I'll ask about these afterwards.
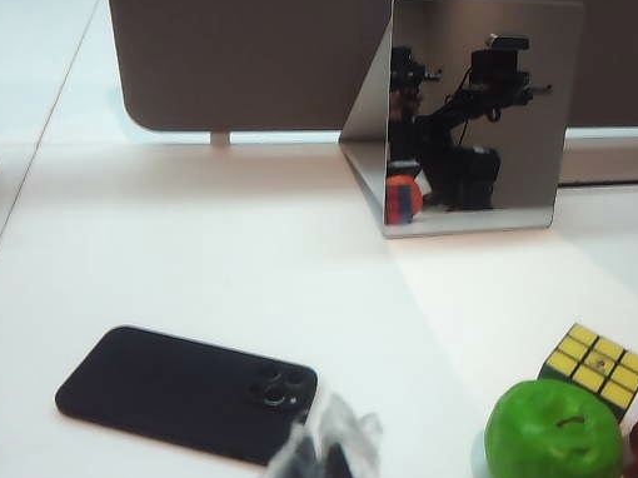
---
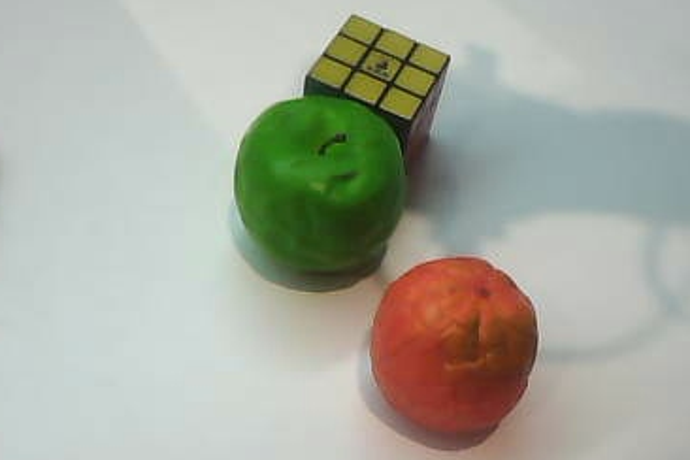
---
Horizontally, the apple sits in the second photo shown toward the right.
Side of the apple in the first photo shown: right.
